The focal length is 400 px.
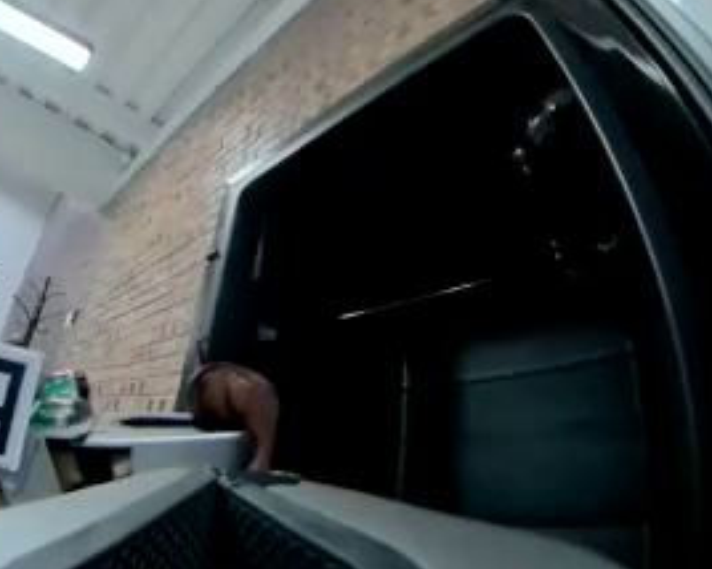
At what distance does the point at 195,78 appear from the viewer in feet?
6.789

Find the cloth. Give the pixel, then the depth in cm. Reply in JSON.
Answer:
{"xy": [232, 394], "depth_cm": 22.5}

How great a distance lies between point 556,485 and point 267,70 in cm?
155.9

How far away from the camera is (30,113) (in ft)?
6.586

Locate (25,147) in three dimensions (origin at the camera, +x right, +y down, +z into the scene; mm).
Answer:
(-2210, -974, 2021)

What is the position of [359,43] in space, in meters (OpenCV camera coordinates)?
(0.045, -0.679, 1.063)

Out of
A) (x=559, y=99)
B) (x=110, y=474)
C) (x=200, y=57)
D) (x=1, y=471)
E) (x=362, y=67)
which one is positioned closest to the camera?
(x=1, y=471)

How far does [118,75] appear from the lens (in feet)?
6.532

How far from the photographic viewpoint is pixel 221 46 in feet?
6.218

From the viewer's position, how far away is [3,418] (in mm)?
141

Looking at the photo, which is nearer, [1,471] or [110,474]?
[1,471]

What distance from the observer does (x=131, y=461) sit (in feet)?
0.604

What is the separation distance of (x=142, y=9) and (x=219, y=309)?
2204 mm

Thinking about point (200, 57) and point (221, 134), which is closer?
point (221, 134)

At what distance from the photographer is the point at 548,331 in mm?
469

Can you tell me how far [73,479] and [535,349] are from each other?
467 millimetres

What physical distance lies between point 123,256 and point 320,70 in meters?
1.322

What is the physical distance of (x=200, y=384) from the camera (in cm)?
22.1
